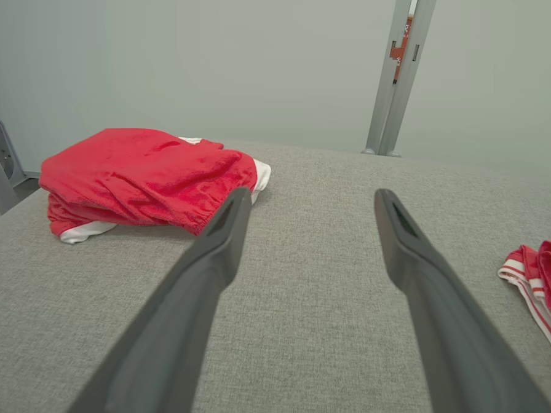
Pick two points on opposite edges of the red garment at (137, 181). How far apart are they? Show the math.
Real size: about 18.4 cm
Edge pixels: (39, 183), (256, 179)
Size in pixels = sqrt((256 - 39)^2 + (183 - 179)^2) = 217 px
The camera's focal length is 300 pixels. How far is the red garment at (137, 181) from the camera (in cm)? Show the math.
Distance from the camera = focal length * real size / size in pixels = 300 * 18.4 / 217 = 25.4 cm
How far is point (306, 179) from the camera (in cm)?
36.4
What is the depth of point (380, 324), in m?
0.211
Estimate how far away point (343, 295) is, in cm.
22.8
